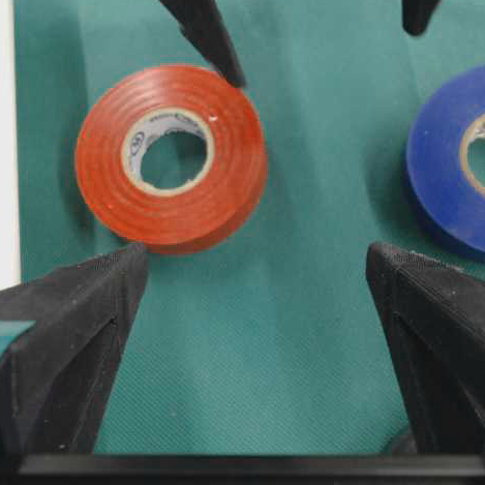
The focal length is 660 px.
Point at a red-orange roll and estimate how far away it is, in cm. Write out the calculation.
Position in the image: (158, 101)
Edges: (94, 105), (251, 210)
Size in the image = √((251 - 94)² + (210 - 105)²) = 189 px
Real size ≈ 7.6 cm
Distance from the camera = focal length · real size / size in the image = 660 · 7.6 / 189 = 26.5 cm
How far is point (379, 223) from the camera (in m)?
0.256
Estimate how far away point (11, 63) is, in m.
0.240
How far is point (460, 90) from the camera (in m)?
0.246
